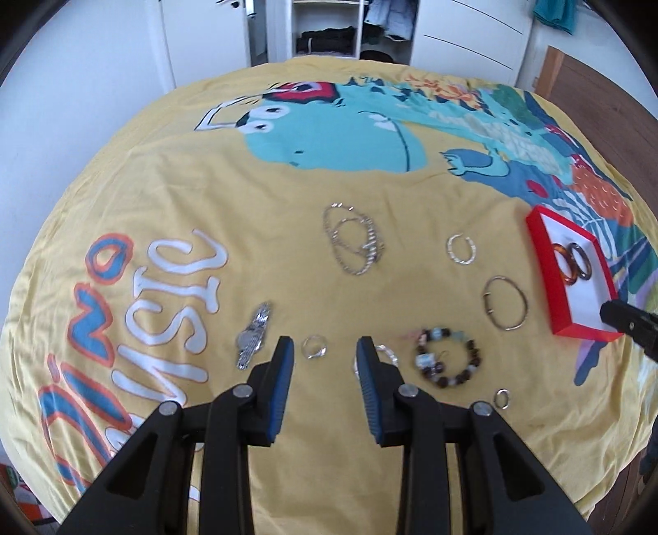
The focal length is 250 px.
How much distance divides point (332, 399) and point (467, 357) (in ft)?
0.448

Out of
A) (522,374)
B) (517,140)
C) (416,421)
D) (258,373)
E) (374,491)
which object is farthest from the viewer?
(517,140)

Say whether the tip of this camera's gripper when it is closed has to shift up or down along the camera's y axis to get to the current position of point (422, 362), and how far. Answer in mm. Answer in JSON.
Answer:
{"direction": "down", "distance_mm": 43}

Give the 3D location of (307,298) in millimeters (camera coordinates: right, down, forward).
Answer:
(-18, 21, 244)

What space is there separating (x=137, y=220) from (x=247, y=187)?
171mm

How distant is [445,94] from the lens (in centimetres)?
60.5

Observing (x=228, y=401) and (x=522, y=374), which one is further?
(x=522, y=374)

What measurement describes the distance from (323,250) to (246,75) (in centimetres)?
85.1

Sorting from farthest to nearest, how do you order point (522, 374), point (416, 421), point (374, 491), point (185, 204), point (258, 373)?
point (185, 204), point (522, 374), point (374, 491), point (258, 373), point (416, 421)

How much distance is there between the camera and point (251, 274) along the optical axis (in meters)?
0.255

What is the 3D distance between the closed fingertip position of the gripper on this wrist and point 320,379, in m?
0.090

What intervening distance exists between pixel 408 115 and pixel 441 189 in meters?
0.273

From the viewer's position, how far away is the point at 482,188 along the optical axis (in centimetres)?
33.5

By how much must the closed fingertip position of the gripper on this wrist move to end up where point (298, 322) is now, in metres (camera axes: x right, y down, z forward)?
(-0.025, 0.006, 0.101)

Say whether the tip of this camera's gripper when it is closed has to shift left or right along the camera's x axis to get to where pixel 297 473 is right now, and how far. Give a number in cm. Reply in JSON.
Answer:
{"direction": "left", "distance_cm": 2.2}

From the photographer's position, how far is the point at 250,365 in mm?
207

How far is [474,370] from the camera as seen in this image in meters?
0.206

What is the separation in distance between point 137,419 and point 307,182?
33.8 centimetres

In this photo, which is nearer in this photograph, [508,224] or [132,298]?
[132,298]

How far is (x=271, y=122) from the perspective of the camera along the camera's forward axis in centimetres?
41.9

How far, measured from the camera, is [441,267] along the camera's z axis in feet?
0.869

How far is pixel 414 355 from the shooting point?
8.46 inches

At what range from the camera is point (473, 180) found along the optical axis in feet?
1.137

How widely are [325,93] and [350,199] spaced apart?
1.365 ft

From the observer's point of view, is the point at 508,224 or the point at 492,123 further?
the point at 492,123

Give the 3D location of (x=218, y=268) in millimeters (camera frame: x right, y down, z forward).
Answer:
(-115, -10, 253)

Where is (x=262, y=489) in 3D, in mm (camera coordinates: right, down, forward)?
(-50, 169, 145)
